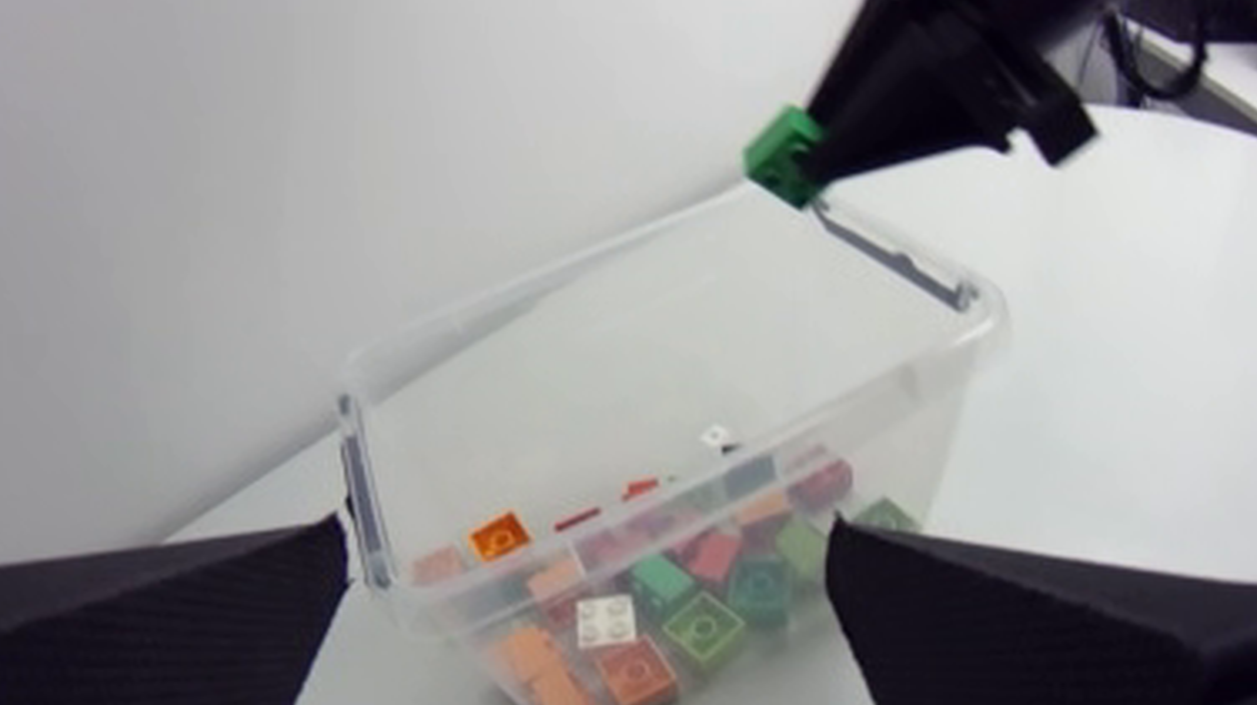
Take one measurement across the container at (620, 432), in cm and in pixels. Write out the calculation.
Real span ≈ 22.8 cm
Edges: (600, 248), (770, 644)
Span in pixels = √((770 - 600)² + (644 - 248)²) = 431 px
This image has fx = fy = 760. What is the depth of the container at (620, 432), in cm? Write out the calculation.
Distance = focal length · real span / span in pixels = 760 · 22.8 / 431 = 40.2 cm
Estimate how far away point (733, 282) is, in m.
0.42
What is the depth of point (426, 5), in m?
0.58
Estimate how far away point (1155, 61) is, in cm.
102.8
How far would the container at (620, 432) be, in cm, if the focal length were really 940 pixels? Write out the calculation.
Distance = focal length · real span / span in pixels = 940 · 22.8 / 431 = 49.7 cm
